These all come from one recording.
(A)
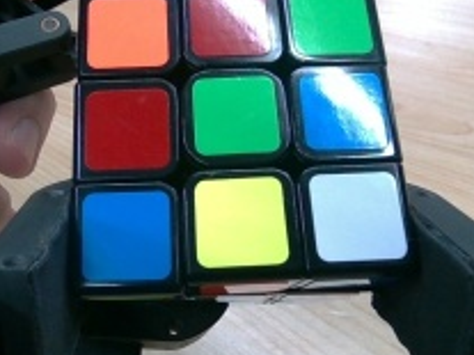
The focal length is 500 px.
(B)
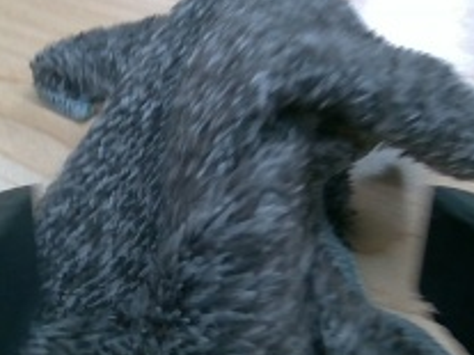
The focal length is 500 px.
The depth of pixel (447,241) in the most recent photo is 3 inches.
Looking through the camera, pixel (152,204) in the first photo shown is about 3 inches away.
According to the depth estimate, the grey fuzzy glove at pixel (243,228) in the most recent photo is 3 inches from the camera.
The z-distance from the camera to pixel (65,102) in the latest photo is 6 inches.
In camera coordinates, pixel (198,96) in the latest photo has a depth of 4 inches.
